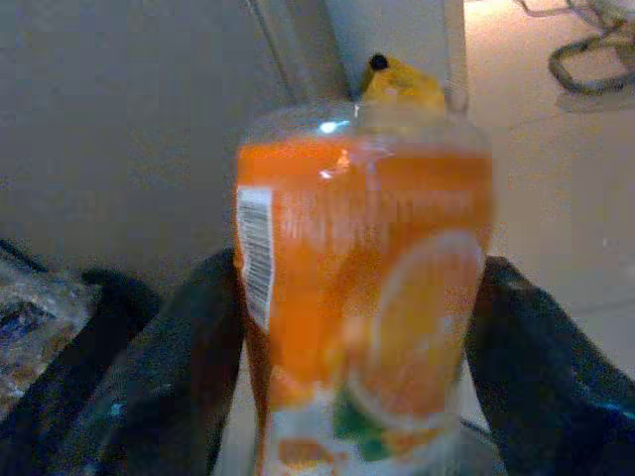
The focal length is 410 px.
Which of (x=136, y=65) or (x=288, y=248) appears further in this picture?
(x=136, y=65)

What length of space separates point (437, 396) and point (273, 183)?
0.166 feet

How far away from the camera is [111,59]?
49.1cm

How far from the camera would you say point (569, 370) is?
0.204 feet

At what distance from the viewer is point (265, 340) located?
77 mm

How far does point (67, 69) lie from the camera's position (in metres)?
0.502

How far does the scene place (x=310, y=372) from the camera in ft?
0.237

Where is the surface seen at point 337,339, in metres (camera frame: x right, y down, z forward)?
(0.003, 0.017, 0.069)

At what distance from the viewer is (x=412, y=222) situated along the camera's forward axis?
6.6cm

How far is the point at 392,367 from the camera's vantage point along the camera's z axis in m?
0.072

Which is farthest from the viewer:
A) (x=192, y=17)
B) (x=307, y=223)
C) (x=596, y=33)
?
(x=596, y=33)

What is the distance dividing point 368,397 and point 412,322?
0.016 meters

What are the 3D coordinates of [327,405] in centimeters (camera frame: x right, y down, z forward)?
(0.1, 3.0, 7.3)

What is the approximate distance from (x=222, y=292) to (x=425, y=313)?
3.8 centimetres

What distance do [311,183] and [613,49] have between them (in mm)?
1457

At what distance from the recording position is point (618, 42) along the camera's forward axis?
3.449 ft

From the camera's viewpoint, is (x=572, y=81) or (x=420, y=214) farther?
(x=572, y=81)
